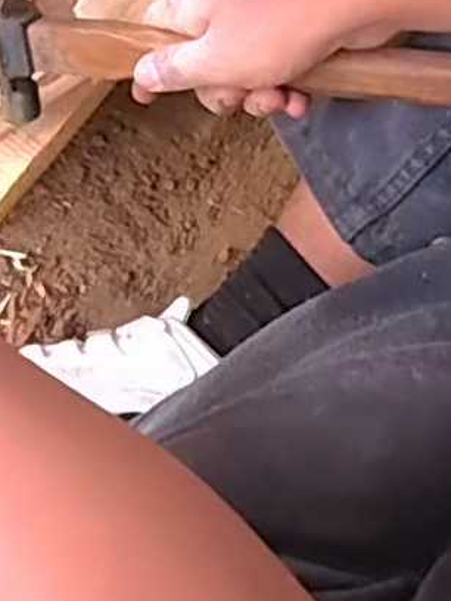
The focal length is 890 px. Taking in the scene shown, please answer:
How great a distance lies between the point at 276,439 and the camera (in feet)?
1.13

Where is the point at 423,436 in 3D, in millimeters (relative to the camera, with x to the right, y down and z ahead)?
(77, 52, 370)

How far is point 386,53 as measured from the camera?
16.24 inches

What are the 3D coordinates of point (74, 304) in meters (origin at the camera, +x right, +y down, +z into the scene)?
(-0.096, 0.002, 0.559)

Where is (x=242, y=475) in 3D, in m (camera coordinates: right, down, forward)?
(0.005, 0.061, 0.333)

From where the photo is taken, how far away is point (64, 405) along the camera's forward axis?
0.29m

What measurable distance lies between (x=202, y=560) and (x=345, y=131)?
10.70 inches

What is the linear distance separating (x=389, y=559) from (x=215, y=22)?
23.6cm

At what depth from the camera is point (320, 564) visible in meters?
0.33

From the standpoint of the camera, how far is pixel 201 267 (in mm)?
569

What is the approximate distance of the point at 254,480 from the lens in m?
0.33

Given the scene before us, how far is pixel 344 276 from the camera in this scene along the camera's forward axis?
18.36 inches

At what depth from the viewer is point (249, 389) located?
1.251 feet

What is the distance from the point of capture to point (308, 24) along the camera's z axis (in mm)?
379

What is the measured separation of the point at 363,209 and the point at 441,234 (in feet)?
0.13
